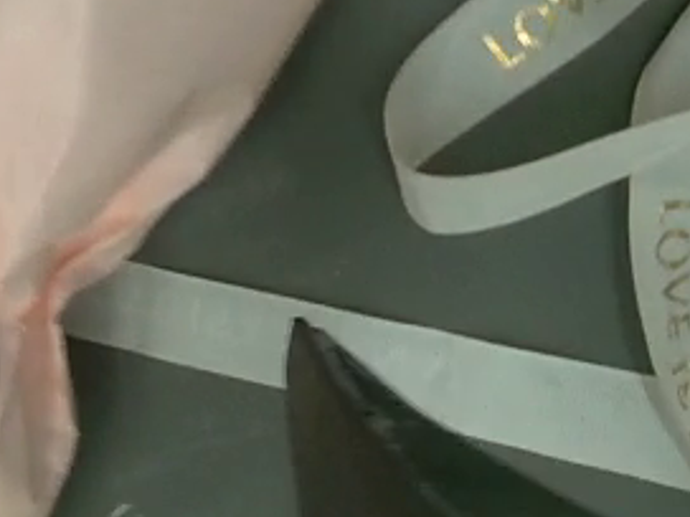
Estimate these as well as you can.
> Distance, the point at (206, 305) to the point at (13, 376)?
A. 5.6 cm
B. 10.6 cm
A
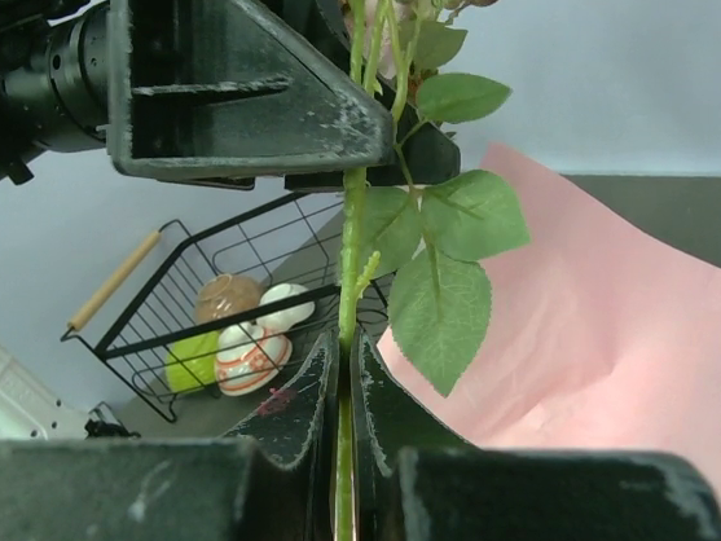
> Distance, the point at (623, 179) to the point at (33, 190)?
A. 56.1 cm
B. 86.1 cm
B
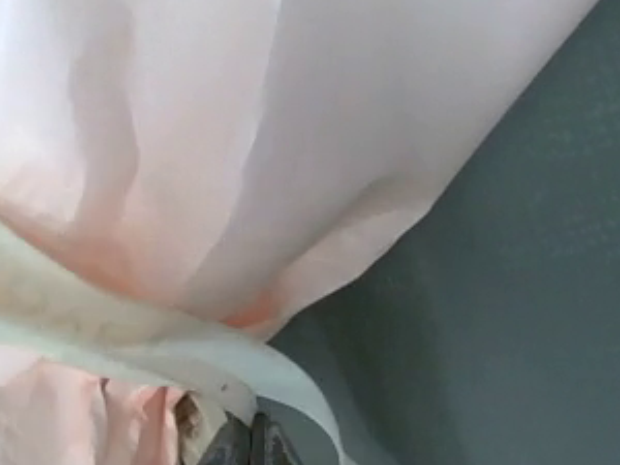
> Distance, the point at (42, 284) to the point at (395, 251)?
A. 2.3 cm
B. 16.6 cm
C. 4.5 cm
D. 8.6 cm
D
